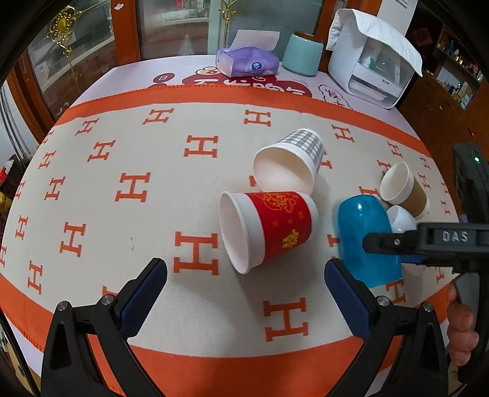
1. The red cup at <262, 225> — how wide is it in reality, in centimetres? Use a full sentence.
The width of the red cup at <262, 225> is 5.6 cm.
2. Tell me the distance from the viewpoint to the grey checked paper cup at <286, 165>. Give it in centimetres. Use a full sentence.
The z-distance from the camera to the grey checked paper cup at <286, 165> is 18.6 cm.
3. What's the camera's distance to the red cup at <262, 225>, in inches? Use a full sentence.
Seen from the camera, the red cup at <262, 225> lies at a depth of 5.5 in.
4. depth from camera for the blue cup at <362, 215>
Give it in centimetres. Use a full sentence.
The blue cup at <362, 215> has a depth from the camera of 17.6 cm.
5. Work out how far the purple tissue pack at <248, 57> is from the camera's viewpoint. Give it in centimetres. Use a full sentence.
The z-distance from the camera to the purple tissue pack at <248, 57> is 34.4 cm.
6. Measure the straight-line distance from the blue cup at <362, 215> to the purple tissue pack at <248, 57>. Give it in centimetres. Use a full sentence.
Taking depth into account, the blue cup at <362, 215> and the purple tissue pack at <248, 57> are 42.2 cm apart.
